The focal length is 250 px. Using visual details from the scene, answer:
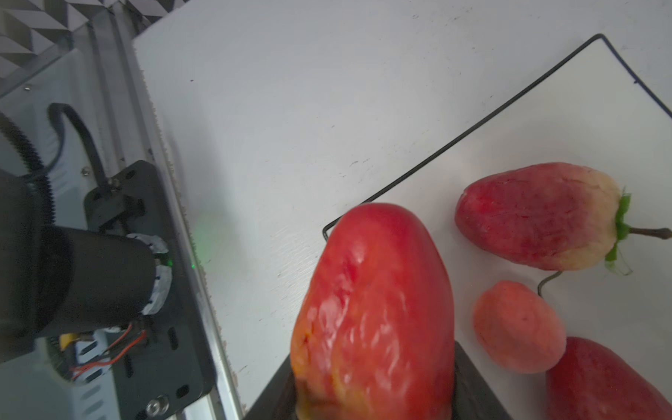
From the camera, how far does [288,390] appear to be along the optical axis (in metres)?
0.070

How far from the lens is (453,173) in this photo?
17.5 centimetres

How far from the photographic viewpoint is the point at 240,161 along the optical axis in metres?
0.229

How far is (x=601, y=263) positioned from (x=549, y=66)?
0.446ft

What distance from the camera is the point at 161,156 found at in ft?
0.817

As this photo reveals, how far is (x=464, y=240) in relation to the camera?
0.161m

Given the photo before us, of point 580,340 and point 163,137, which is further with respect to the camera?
point 163,137

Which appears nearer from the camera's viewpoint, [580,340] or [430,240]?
[430,240]

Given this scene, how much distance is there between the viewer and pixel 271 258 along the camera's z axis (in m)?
0.199

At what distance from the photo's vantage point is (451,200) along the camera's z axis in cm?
17.0

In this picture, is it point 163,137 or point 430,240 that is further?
point 163,137

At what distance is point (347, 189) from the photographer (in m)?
0.195

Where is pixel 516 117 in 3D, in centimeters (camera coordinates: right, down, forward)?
(13.1, -6.3, 17.2)

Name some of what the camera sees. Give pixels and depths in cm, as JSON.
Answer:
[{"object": "orange-pink ball", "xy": [518, 327], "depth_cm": 12.0}, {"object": "square black-rimmed plate", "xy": [470, 157], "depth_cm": 17.4}, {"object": "red-yellow strawberry", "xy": [374, 316], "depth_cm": 6.5}]

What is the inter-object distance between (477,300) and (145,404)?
23.6 cm

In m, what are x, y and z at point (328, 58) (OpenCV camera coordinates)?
(-0.005, -0.129, 0.231)

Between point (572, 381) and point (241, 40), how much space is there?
1.160 ft

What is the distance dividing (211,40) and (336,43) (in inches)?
5.45
